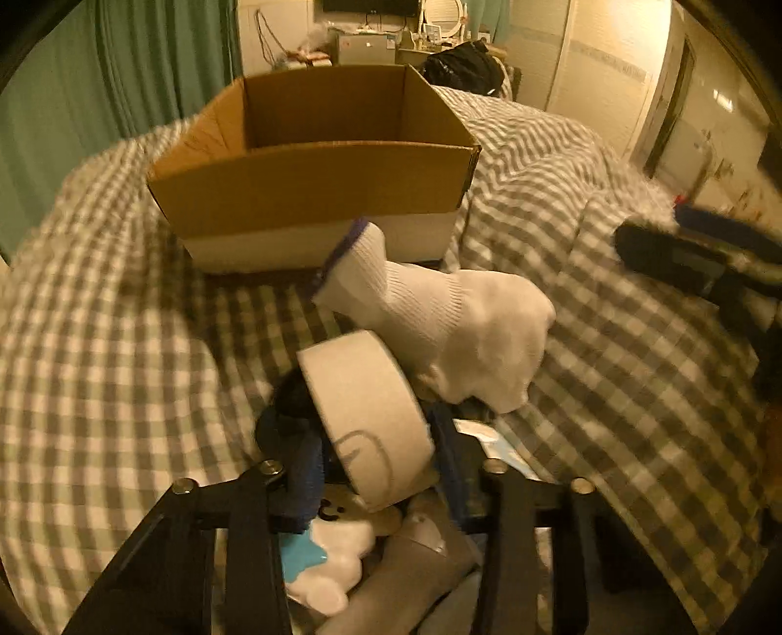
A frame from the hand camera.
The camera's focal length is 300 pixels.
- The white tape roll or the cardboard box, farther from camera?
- the cardboard box
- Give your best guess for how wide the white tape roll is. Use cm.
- 3.2 cm
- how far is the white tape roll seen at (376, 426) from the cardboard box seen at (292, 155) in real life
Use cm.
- 12.5 cm
